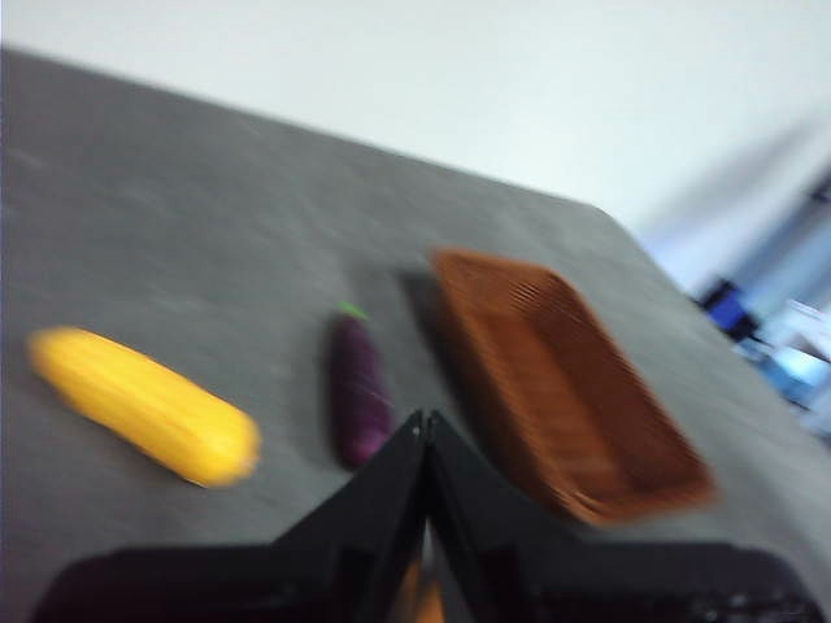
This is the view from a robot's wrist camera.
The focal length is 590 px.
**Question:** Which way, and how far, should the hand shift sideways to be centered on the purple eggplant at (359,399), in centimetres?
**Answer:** 4.5 centimetres left

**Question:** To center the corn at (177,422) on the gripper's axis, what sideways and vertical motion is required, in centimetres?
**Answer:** 13.2 centimetres left and 9.4 centimetres down

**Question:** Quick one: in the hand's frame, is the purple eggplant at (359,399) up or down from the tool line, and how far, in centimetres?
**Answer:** 12.2 centimetres down

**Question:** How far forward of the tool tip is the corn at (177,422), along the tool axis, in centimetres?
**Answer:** Approximately 16.1 centimetres

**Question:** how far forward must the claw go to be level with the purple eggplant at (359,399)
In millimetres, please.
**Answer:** Approximately 236 millimetres

